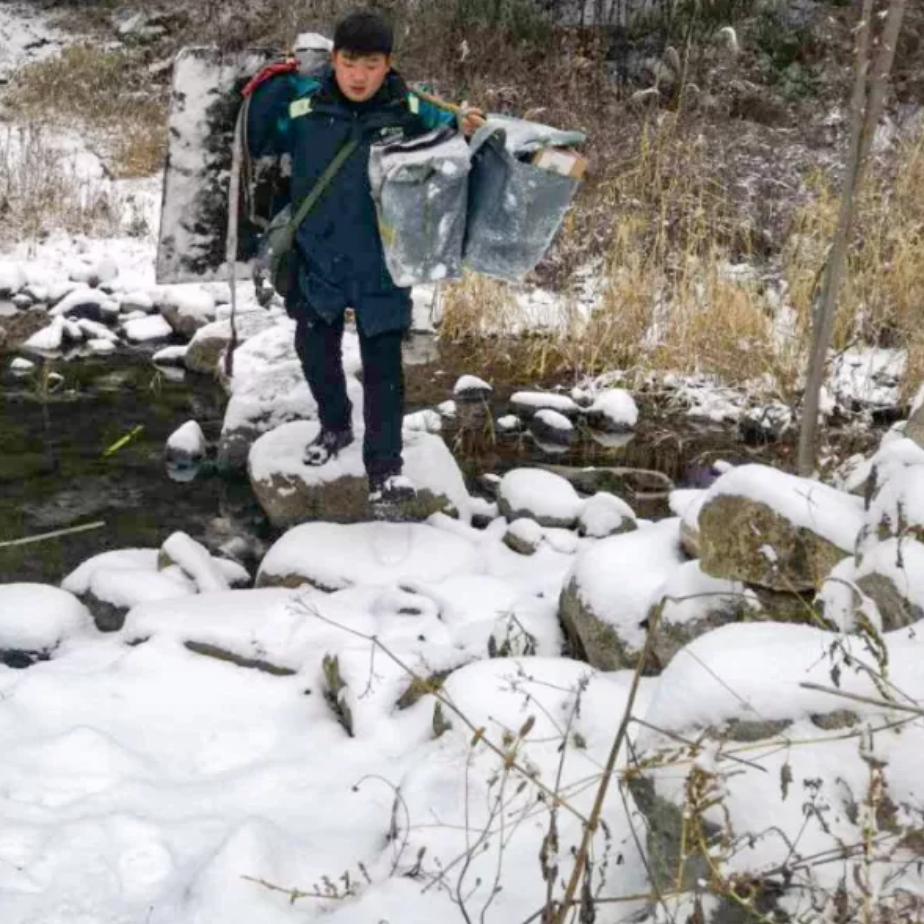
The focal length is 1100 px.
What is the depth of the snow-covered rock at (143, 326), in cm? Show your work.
Opposite edges: (119, 328), (172, 329)
Real size ≈ 30.5 cm
Size in pixels = √((172 − 119)² + (329 − 328)²) = 53 px
Depth = focal length × real size / size in pixels = 1100 × 30.5 / 53 = 633.0 cm
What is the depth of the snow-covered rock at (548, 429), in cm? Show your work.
Opposite edges: (526, 428), (576, 428)
Real size ≈ 22.4 cm
Size in pixels = 576 − 526 = 50 px
Depth = focal length × real size / size in pixels = 1100 × 22.4 / 50 = 492.8 cm
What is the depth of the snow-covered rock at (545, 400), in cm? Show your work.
Opposite edges: (509, 401), (579, 405)
Real size ≈ 33.0 cm
Size in pixels = √((579 − 509)² + (405 − 401)²) = 70 px
Depth = focal length × real size / size in pixels = 1100 × 33.0 / 70 = 518.6 cm
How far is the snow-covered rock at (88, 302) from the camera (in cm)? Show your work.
Opposite edges: (54, 305), (118, 314)
Real size ≈ 39.4 cm
Size in pixels = √((118 − 54)² + (314 − 305)²) = 65 px
Depth = focal length × real size / size in pixels = 1100 × 39.4 / 65 = 666.8 cm
